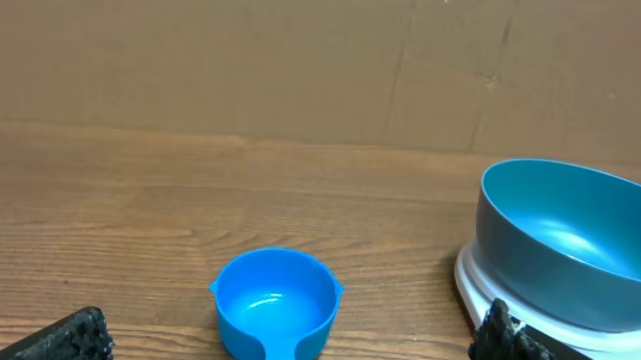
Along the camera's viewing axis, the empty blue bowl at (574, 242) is 37.0 cm out.
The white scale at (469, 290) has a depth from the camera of 32.8 cm.
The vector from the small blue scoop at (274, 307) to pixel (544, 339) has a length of 25.3 cm.
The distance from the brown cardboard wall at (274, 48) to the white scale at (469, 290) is 41.0 cm.
